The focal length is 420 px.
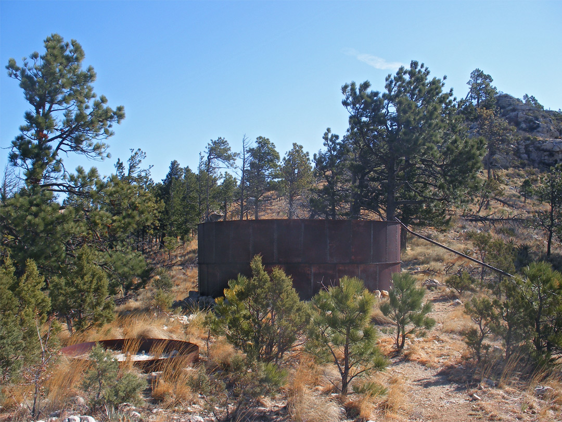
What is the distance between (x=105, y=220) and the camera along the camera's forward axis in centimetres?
1184

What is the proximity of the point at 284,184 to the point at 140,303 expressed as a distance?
2004cm

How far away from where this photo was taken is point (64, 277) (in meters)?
9.03

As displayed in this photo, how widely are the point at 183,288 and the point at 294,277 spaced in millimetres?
10655

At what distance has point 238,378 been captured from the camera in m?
5.74

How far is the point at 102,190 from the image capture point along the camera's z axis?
12297 millimetres

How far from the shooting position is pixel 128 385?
5148 millimetres

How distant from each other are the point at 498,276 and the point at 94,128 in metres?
15.5

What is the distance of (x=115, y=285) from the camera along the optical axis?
12.3 meters

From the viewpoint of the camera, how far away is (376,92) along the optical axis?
21.0 m

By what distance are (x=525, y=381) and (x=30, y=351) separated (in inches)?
296

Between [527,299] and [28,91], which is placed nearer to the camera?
[527,299]

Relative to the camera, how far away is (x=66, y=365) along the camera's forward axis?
246 inches

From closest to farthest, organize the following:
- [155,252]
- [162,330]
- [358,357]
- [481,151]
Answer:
[358,357], [162,330], [481,151], [155,252]

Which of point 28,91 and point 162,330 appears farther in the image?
point 28,91

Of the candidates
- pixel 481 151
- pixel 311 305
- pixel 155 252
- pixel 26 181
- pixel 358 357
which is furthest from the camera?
pixel 155 252

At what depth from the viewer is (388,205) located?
21250 millimetres

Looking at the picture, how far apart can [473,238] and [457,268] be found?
15.6 ft

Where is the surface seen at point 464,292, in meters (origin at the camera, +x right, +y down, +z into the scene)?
(6.39, 2.83, 14.45)

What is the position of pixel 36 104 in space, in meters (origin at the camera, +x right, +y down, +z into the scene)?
(-7.50, -3.26, 12.75)

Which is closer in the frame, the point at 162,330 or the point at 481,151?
the point at 162,330

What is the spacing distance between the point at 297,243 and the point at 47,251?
686 centimetres

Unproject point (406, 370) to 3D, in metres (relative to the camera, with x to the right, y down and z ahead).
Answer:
(2.29, 2.89, 7.57)
